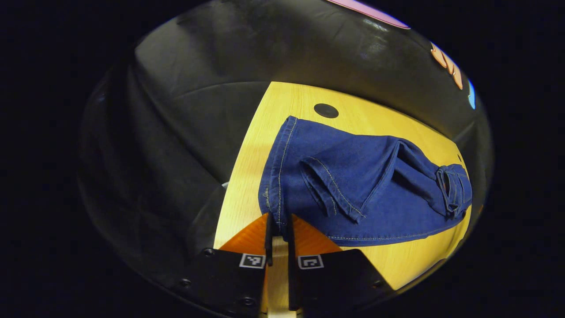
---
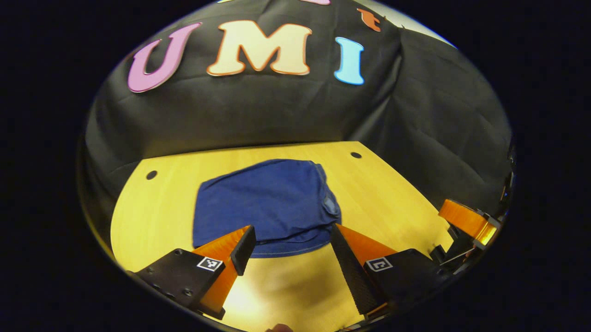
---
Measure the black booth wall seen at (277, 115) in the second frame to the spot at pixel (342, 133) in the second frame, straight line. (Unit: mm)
336 mm
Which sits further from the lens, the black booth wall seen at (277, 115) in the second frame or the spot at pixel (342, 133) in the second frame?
the spot at pixel (342, 133) in the second frame
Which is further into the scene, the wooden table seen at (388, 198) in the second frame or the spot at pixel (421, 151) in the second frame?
the spot at pixel (421, 151) in the second frame
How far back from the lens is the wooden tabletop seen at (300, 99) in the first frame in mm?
294 mm
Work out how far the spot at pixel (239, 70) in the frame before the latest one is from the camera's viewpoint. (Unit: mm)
302 mm
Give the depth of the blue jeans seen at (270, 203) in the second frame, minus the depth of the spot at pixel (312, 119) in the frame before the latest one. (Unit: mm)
62 mm
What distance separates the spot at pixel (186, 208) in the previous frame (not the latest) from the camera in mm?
461 mm
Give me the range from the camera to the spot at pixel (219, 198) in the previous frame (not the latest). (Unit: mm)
673 mm
